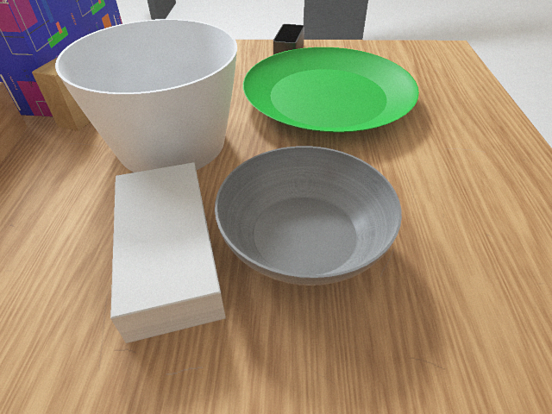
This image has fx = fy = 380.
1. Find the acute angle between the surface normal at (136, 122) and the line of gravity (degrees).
78
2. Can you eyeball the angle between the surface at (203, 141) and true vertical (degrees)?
13
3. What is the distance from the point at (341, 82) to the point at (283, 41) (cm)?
14.3
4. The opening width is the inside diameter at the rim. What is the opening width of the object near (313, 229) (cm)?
12.2
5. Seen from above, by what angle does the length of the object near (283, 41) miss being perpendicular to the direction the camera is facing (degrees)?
77
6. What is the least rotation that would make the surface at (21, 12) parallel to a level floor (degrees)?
90
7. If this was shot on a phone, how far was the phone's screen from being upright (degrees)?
45
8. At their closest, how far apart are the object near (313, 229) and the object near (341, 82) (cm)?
5.6
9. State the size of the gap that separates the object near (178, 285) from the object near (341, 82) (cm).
10.2
